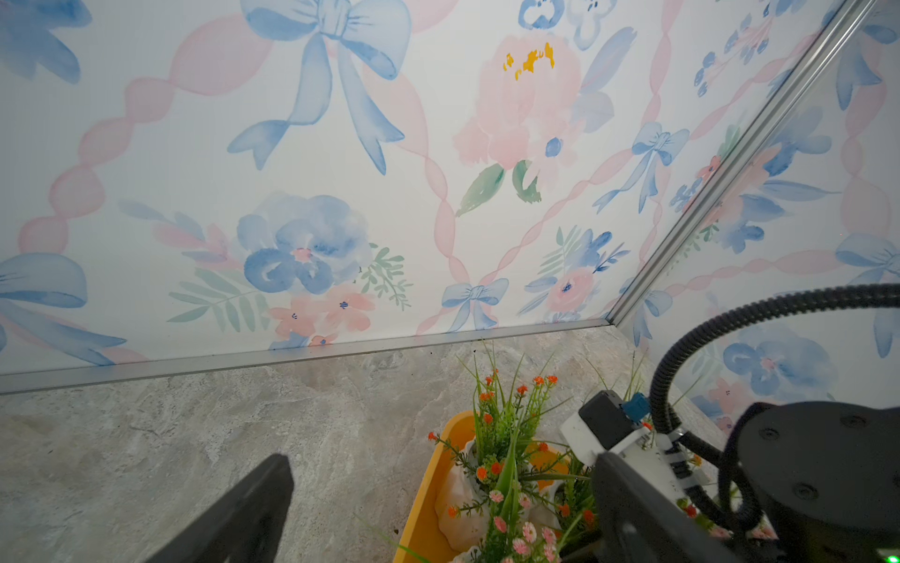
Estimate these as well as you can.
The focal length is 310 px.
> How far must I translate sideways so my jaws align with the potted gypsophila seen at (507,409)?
right 6.1 cm
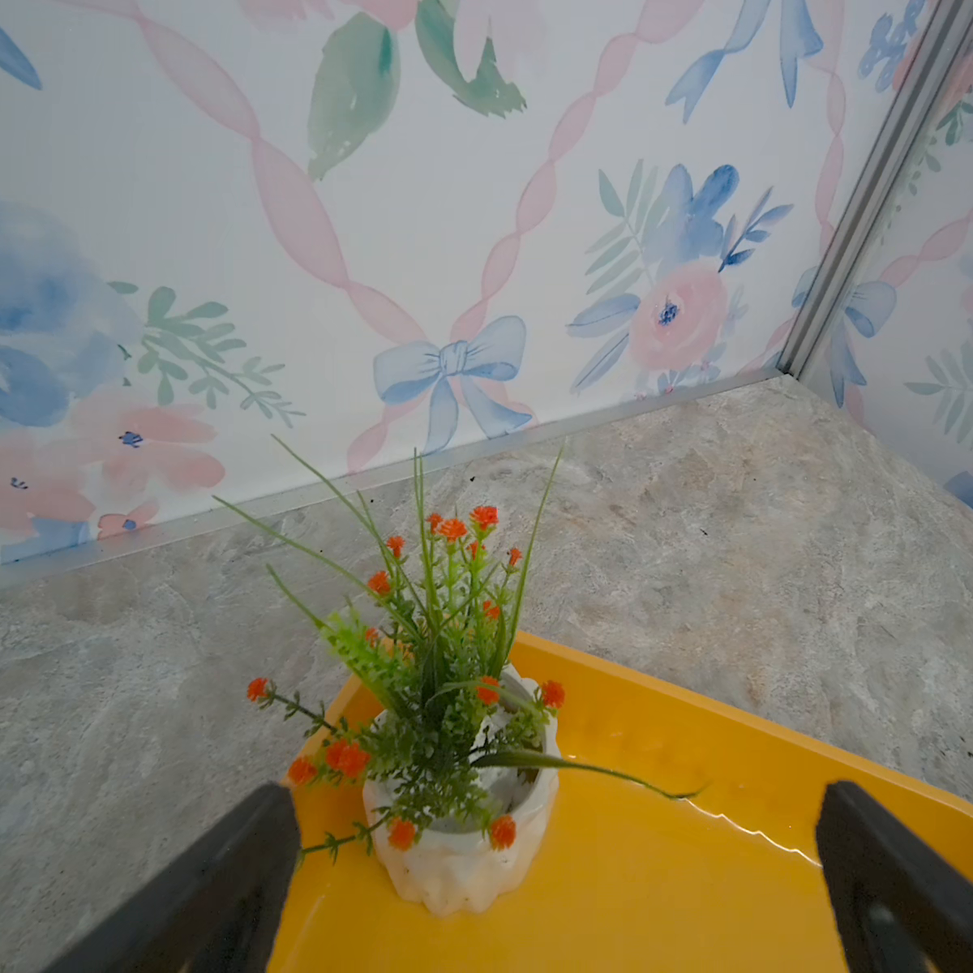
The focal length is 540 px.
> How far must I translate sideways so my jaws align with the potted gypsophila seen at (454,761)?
left 3.8 cm
